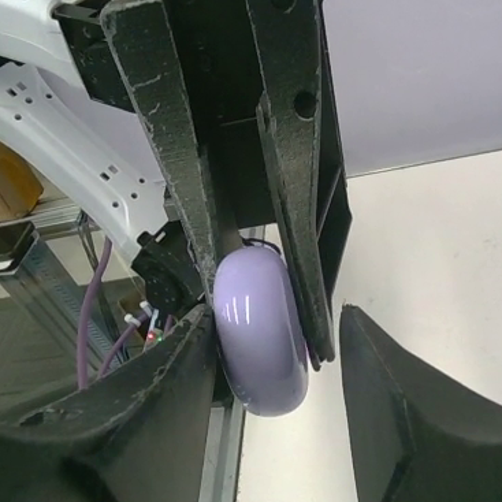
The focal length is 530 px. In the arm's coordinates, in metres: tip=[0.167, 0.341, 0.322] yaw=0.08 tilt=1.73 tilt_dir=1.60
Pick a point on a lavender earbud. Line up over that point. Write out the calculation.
Lavender earbud: pixel (264, 361)
Where the gripper would land: (278, 315)
Error right in the picture ≈ -0.003 m
Error up in the picture ≈ -0.017 m
Picture right, in the arm's axes = (cos(yaw), sin(yaw)) = (cos(0.08), sin(0.08)) = (0.997, 0.080)
Picture up, in the arm's axes = (-sin(yaw), cos(yaw)) = (-0.080, 0.997)
Move = error right × picture right + error up × picture up = -0.003 × (0.997, 0.080) + (-0.017) × (-0.080, 0.997) = (-0.002, -0.017) m
Target = tip + move = (0.167, 0.341) + (-0.002, -0.017) = (0.165, 0.324) m
Distance to move = √((-0.002)² + (-0.017)²) = 0.017 m
Lined up to begin with (within 0.02 m)? 0.017 < 0.02, so yes
